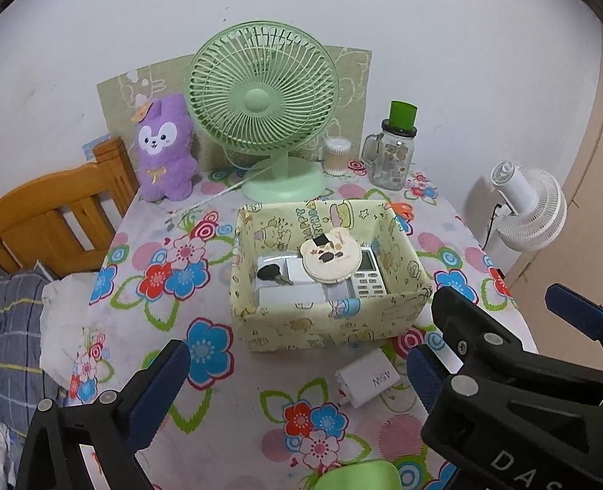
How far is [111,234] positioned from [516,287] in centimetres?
180.9

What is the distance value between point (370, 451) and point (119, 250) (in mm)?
498

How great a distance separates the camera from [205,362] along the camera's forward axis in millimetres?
270

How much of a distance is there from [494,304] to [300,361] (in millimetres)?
320

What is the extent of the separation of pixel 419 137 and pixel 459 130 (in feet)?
0.453

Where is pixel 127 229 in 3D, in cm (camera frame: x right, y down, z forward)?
(-34.3, -3.8, 43.5)

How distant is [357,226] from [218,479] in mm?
354

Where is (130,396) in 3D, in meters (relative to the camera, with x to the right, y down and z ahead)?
(-0.056, 0.048, 0.061)

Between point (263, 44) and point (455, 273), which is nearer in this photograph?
point (263, 44)

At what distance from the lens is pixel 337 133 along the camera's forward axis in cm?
57.1

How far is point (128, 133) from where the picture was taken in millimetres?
461

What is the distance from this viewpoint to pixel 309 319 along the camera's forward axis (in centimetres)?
22.0

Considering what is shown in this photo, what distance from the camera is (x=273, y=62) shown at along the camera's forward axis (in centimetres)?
26.2

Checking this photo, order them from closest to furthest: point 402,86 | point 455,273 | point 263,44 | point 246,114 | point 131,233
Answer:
1. point 263,44
2. point 246,114
3. point 455,273
4. point 131,233
5. point 402,86

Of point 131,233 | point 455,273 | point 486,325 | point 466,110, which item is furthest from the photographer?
point 466,110

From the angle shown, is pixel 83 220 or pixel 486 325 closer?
pixel 486 325

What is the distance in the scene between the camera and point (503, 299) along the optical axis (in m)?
0.334

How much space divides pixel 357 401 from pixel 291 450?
8.7 cm

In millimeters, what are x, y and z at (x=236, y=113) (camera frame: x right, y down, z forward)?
(-86, -179, 314)

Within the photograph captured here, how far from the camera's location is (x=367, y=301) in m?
0.222

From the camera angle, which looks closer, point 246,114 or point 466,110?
point 246,114

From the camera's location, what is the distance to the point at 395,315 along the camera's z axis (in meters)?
0.245

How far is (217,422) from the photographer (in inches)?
8.71
